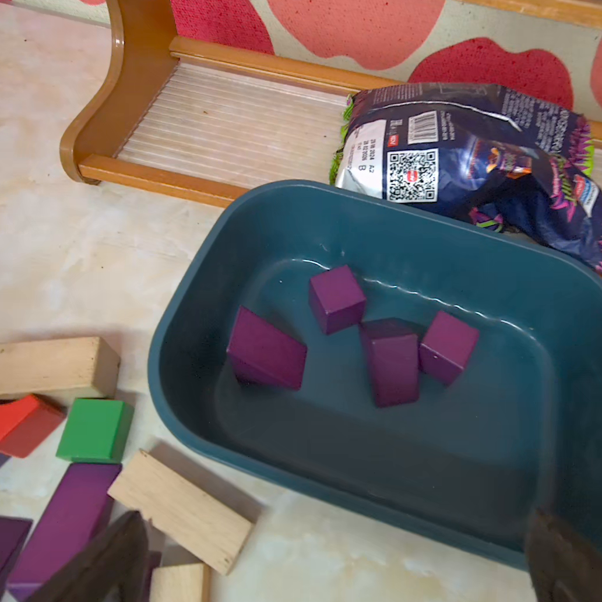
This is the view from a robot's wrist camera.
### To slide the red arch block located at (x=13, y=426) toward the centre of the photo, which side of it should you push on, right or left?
left

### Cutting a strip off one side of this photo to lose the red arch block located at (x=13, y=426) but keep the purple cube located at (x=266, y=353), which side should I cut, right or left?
left

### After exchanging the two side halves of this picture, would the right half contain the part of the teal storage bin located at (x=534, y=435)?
no

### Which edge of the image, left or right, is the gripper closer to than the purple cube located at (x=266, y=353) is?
right

